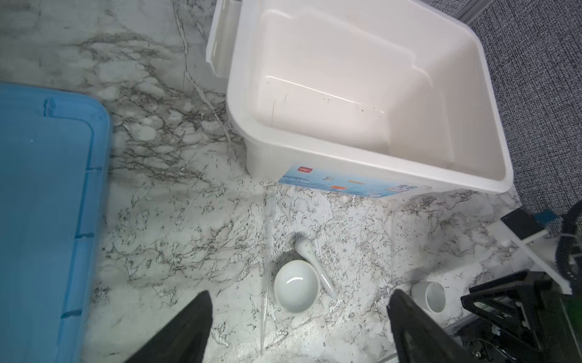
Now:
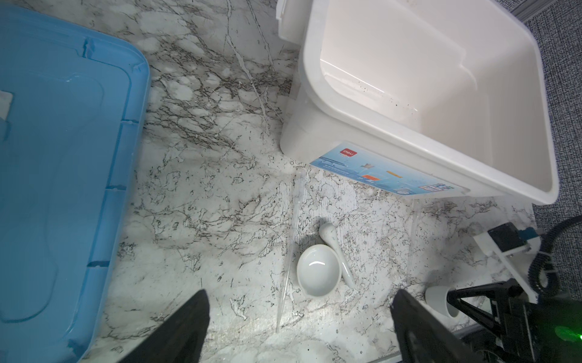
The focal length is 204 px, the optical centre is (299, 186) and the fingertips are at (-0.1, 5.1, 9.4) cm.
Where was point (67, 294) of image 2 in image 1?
[42, 348]
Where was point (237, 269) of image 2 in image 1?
[215, 296]
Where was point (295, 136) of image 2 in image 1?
[254, 161]
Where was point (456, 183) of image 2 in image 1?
[415, 183]
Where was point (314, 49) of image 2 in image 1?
[237, 91]
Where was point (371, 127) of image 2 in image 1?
[305, 151]
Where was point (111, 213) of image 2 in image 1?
[82, 261]
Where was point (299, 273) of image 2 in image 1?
[277, 292]
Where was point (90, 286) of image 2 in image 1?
[65, 337]
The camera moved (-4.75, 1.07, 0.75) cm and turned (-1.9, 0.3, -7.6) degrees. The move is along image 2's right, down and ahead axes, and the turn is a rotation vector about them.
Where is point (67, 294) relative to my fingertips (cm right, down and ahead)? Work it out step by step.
Same point in image 1: (42, 348)
Lens distortion: small
Without the rotation = (42, 348) rotated by (1.9, -0.3, 7.6) degrees = (27, 304)
Disparity in x = 27 − 67 = -40 px
Pixels from centre = 27 − 299 = -272 px
Depth = (focal length × move right − pixels from centre × move ahead) / disparity = (204 × (-4.75) − (-272) × 0.75) / (-40) = (-969 − (-204)) / (-40) = -765 / (-40) = 19.1 cm
Right of the camera ≈ -21.9 cm
Down from the camera ≈ 9.4 cm
From the fingertips = (right, down, depth) − fingertips = (-21.9, 9.4, 19.1) − (-0.1, 5.1, 9.4) = (-21.8, 4.3, 9.7) cm
Would the fingertips close on that exact spot? no
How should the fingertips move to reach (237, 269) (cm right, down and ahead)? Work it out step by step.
Same point in image 1: (215, 296)
Lens distortion: small
Without the rotation = (215, 296) rotated by (1.9, -0.3, 7.6) degrees = (202, 276)
Disparity in x = 202 − 237 = -35 px
Pixels from centre = 202 − 299 = -97 px
Depth = (focal length × move right − pixels from centre × move ahead) / disparity = (204 × (-4.75) − (-97) × 0.75) / (-35) = (-969 − (-72.75)) / (-35) = -896.25 / (-35) = 25.6 cm
Right of the camera ≈ -7.8 cm
Down from the camera ≈ 9.8 cm
From the fingertips = (right, down, depth) − fingertips = (-7.8, 9.8, 25.6) − (-0.1, 5.1, 9.4) = (-7.7, 4.7, 16.2) cm
Would the fingertips close on that exact spot? no
